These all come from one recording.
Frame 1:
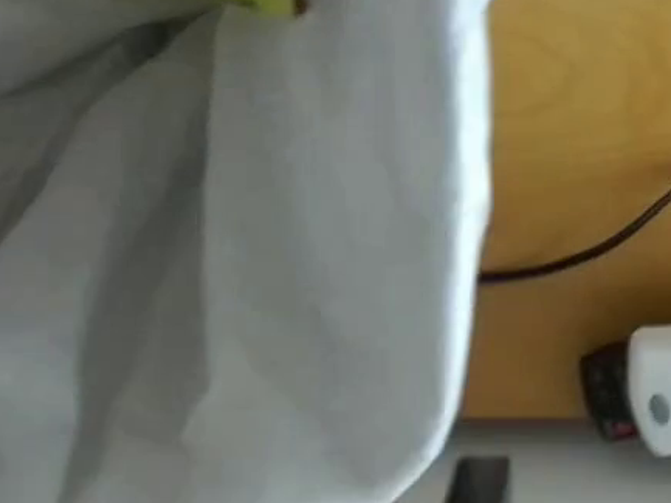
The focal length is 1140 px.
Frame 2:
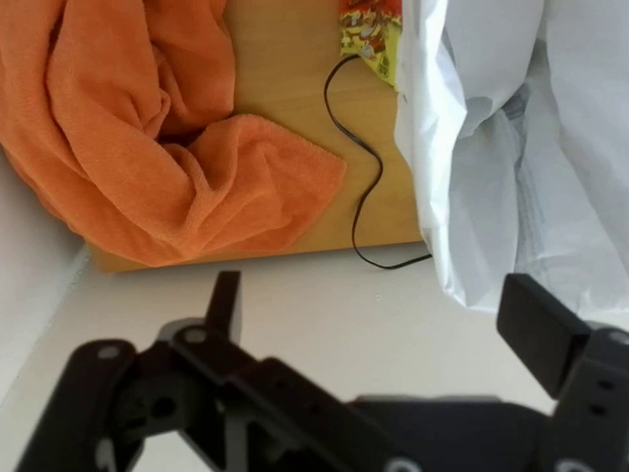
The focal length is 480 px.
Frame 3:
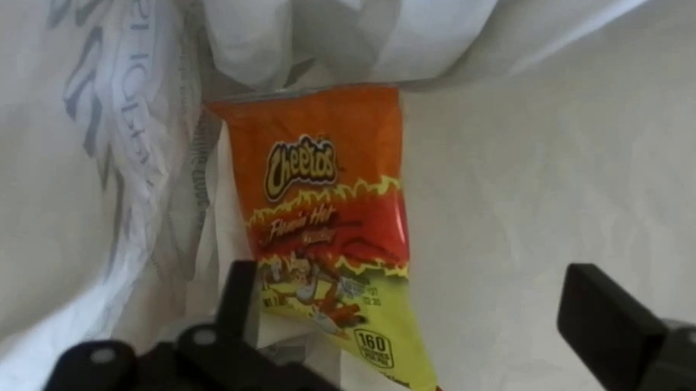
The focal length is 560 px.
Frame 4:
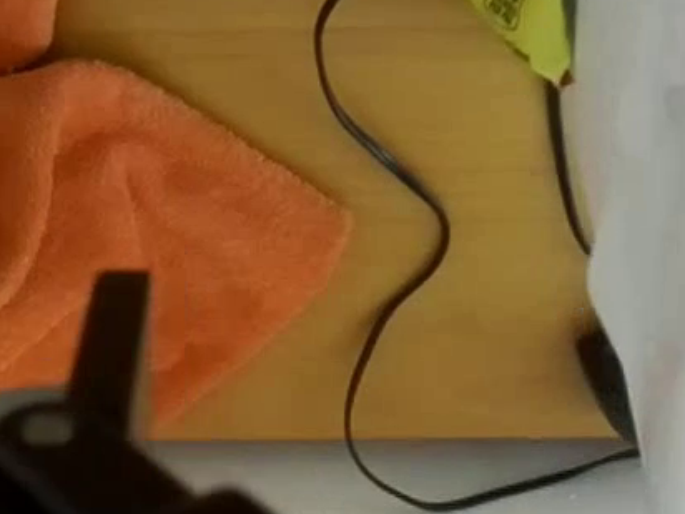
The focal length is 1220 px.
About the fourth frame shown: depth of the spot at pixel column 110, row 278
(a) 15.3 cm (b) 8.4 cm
(a)
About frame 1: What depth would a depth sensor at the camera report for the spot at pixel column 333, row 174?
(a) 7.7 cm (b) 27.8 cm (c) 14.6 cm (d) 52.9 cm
(b)
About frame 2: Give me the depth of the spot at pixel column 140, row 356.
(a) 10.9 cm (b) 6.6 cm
(a)
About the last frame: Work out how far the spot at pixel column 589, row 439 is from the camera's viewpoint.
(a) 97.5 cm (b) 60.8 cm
(b)
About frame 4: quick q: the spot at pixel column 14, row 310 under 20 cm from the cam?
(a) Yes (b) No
(b)
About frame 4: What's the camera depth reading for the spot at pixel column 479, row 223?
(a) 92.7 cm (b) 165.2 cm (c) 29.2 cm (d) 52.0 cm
(d)
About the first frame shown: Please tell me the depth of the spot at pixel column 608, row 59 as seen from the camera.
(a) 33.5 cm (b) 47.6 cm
(b)
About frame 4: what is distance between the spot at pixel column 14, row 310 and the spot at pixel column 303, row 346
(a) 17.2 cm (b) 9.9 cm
(a)
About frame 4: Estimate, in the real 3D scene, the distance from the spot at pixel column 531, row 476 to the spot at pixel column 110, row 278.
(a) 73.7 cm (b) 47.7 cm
(b)
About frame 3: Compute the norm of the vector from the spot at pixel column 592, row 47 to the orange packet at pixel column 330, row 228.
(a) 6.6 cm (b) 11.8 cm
(b)
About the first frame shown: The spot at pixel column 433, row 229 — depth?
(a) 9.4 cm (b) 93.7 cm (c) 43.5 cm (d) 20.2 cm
(d)
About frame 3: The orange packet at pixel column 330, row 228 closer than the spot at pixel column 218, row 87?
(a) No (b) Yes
(b)
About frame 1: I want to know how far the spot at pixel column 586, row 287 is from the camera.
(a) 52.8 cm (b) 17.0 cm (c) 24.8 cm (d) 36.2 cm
(a)
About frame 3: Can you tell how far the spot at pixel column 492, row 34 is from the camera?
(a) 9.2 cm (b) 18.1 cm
(b)
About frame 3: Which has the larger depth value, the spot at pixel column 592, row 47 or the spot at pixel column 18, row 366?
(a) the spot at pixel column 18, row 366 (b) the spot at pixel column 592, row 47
(b)
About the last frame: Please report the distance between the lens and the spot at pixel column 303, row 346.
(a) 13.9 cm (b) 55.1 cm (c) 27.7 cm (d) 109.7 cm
(b)
